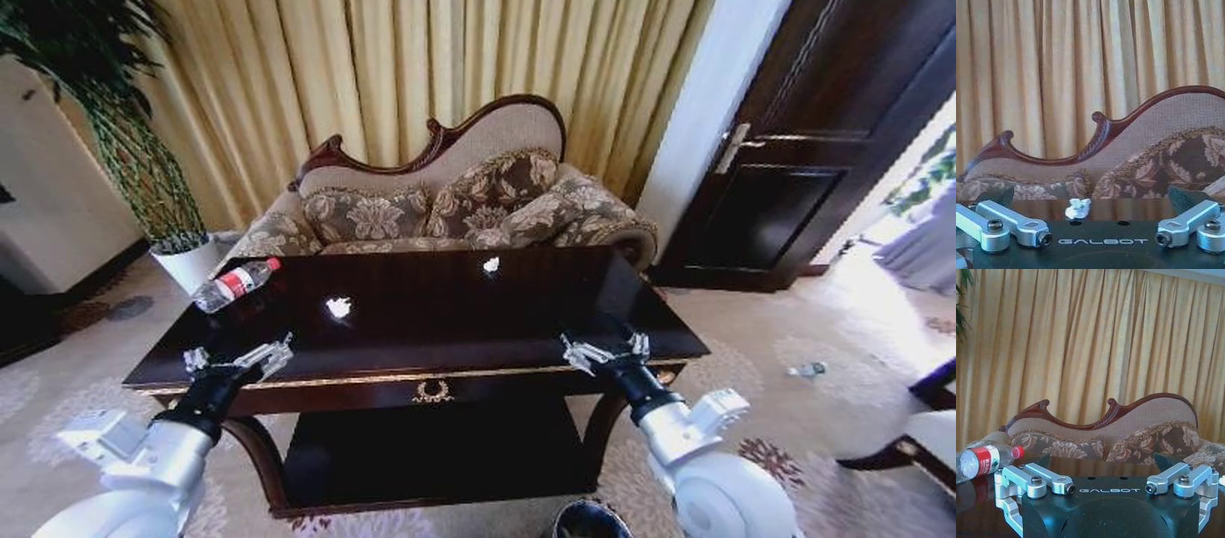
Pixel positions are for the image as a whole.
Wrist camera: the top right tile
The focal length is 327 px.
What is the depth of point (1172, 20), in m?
2.309
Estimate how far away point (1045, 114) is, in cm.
246.3
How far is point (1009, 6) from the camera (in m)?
2.491
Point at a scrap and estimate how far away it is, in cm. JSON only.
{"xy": [1077, 208], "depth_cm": 56.2}
